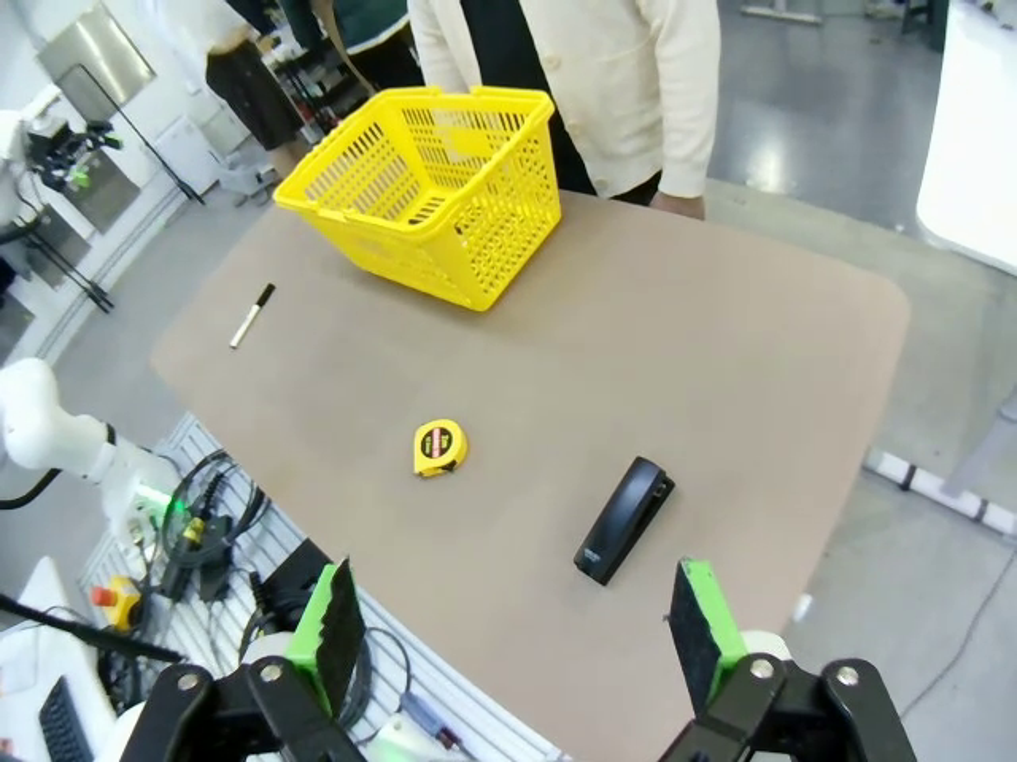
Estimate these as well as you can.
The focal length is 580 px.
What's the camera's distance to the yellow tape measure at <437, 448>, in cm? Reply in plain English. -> Seen from the camera, the yellow tape measure at <437, 448> lies at a depth of 62.9 centimetres.
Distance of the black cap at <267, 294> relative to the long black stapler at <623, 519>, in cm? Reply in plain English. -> The black cap at <267, 294> lies at a distance from the long black stapler at <623, 519> of about 75.9 centimetres.
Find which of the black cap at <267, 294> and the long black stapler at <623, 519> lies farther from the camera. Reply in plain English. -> Given the black cap at <267, 294> and the long black stapler at <623, 519>, the farther one from the lens is the black cap.
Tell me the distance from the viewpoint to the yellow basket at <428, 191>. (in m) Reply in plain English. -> The yellow basket at <428, 191> lies at roughly 0.910 metres from the camera.
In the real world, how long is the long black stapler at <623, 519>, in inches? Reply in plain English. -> End to end, the long black stapler at <623, 519> spans about 4.5 inches.
